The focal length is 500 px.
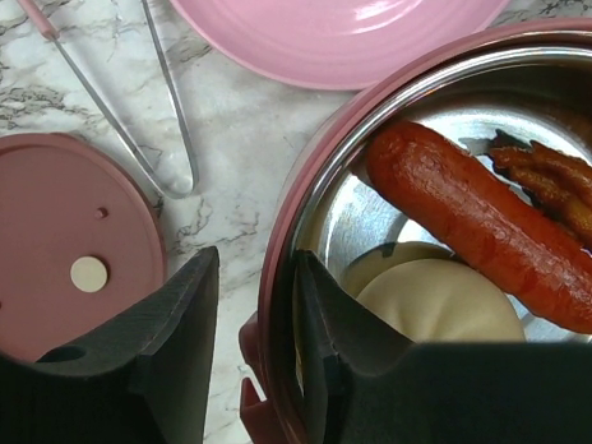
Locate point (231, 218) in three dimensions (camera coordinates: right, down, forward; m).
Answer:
(-0.037, -0.002, 0.285)

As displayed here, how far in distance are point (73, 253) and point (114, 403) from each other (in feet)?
0.825

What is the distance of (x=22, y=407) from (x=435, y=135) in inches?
5.00

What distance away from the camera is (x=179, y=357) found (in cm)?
8.6

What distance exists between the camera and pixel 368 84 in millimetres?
245

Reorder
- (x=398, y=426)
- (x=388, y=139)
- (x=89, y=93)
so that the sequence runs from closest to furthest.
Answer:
(x=398, y=426), (x=388, y=139), (x=89, y=93)

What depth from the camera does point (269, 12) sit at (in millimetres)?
258

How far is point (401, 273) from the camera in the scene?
15.7cm

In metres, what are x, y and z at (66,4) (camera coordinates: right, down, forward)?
(-0.126, -0.120, 0.264)

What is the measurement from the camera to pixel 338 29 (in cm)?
26.0

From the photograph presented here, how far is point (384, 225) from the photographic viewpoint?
0.520 ft

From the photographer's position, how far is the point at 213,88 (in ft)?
0.891

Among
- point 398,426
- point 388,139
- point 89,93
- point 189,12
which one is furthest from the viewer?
point 89,93

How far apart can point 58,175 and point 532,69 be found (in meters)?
0.242

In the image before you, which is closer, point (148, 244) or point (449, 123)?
point (449, 123)

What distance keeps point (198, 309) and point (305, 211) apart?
0.036 m

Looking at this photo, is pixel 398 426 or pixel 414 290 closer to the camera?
pixel 398 426

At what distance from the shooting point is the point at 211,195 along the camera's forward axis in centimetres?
28.3

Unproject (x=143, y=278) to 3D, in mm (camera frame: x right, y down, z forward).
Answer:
(-86, 32, 281)

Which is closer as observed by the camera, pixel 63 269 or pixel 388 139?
pixel 388 139

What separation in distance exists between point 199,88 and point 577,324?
0.209 meters

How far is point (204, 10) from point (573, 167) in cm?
18.4

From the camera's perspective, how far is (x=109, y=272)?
0.281 meters
